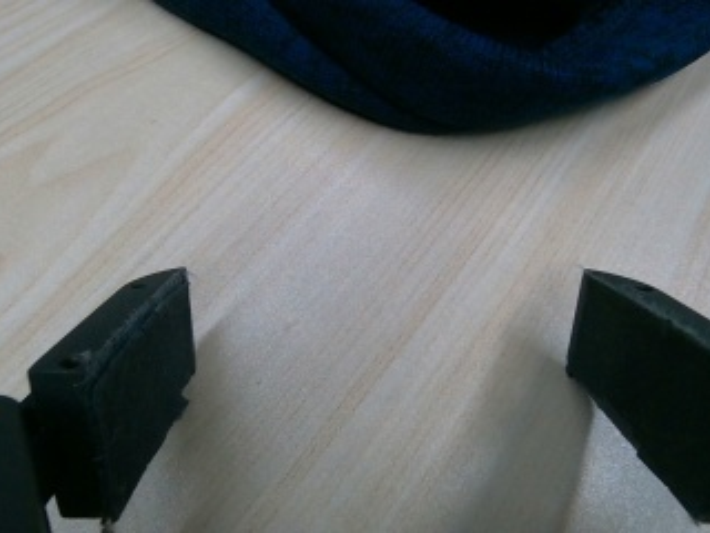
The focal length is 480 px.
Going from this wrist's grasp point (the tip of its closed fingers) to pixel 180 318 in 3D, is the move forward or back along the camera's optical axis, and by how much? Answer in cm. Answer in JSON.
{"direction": "back", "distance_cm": 3.1}

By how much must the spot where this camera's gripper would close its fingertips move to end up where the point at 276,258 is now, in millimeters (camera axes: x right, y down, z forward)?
(-25, -9, 5)

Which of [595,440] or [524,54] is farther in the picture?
[524,54]

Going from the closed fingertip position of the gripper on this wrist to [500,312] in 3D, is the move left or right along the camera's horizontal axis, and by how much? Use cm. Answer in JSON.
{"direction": "right", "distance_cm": 2.9}

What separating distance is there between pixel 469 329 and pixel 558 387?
23 millimetres

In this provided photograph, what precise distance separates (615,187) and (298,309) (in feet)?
0.31

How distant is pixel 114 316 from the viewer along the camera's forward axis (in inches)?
2.78

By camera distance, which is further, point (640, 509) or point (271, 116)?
point (271, 116)

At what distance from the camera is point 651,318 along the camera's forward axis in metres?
0.07

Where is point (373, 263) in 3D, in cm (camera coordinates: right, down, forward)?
(0.5, -0.1, 12.0)

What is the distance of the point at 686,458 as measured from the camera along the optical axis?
6.9cm

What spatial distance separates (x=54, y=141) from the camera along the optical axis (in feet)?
0.43

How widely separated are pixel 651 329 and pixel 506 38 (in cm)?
10.7

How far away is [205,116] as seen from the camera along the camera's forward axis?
0.14 m

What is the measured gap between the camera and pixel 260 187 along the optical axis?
0.421 feet

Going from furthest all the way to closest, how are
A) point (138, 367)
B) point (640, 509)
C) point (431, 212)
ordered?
point (431, 212), point (640, 509), point (138, 367)

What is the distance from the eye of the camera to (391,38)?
130mm

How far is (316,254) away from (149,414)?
0.192 feet

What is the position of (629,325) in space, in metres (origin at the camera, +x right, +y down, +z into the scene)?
(0.044, 0.010, 0.079)

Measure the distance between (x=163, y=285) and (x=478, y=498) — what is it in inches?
2.89

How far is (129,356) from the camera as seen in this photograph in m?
0.07

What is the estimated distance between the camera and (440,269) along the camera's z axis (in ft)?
0.39

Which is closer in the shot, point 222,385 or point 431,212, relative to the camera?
point 222,385

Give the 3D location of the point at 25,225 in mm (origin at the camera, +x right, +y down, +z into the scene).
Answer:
(-84, -11, 120)

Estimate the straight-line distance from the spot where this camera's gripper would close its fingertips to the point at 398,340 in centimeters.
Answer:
1.1

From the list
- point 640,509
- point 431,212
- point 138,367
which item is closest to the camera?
point 138,367

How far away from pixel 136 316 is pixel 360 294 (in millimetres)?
56
